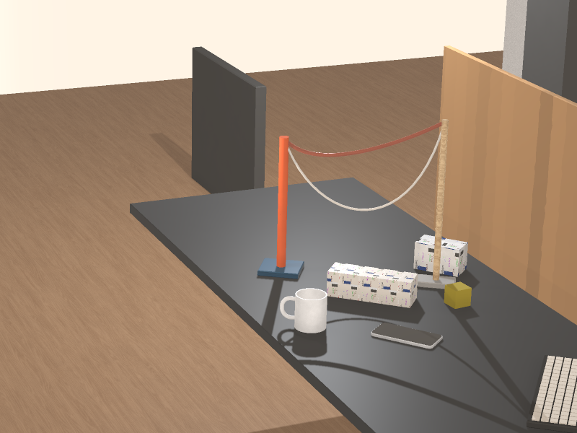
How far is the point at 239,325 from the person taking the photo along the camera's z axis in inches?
220.38

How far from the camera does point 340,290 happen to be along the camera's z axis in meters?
4.134

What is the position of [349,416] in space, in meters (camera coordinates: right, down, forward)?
(0.131, 0.430, 3.554)

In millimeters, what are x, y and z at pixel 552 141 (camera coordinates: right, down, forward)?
(728, -208, 4573)

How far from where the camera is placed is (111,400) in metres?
5.030

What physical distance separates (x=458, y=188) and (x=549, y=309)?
104.3cm

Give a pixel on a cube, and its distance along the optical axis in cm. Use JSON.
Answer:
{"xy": [457, 295], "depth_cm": 408.3}

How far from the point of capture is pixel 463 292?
161.02 inches

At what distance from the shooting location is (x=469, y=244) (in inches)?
199.26

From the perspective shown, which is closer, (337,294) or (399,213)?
(337,294)

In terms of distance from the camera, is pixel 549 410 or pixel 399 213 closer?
pixel 549 410

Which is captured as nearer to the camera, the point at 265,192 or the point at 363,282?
the point at 363,282

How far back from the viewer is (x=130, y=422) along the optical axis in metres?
4.896

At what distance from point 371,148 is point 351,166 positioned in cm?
315.7

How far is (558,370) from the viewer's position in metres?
3.722

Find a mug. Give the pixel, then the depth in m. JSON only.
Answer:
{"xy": [308, 310], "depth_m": 3.911}

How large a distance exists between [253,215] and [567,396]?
1379mm

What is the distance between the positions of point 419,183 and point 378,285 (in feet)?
9.964

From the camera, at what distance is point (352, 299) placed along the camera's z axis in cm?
413.1
